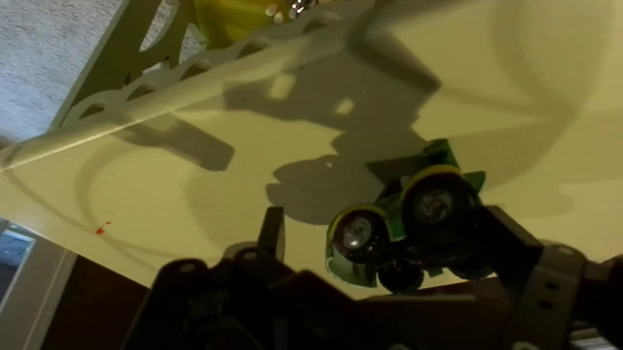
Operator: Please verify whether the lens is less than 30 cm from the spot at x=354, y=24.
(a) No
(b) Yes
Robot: b
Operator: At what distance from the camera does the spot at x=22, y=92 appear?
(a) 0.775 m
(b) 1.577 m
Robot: b
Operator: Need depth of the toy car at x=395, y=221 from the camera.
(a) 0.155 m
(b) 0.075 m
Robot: a
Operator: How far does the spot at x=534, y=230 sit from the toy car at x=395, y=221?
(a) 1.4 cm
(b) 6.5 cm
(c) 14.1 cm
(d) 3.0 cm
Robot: c
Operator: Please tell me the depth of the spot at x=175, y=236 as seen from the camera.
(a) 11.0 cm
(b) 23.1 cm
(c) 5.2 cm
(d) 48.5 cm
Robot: b
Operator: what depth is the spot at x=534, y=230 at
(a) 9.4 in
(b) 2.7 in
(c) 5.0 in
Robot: a
